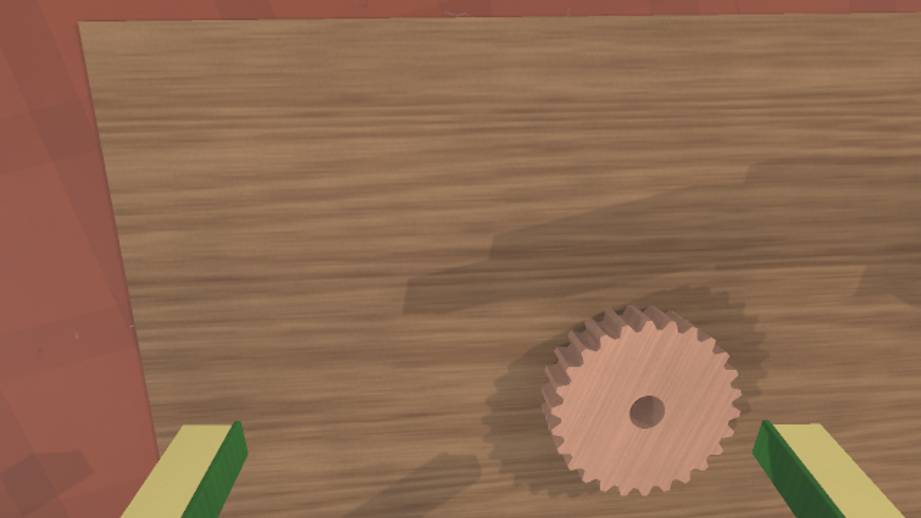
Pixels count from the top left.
How far forward until the jaws are level with the gear? Answer: 3.2 centimeters
lateral delta fingertips to the gear Answer: Right 3.8 centimeters
how far to the point at (399, 422) from the fingertips Answer: 5.5 centimeters
What's the remaining forward stroke to the point at (491, 289)? Answer: 4.7 centimeters
aligned with the point at (508, 423) within 1.7 centimeters? (yes/no) Answer: No
How much more must the gripper move forward for its fingers to be level with the point at (508, 423)? Answer: 3.9 centimeters
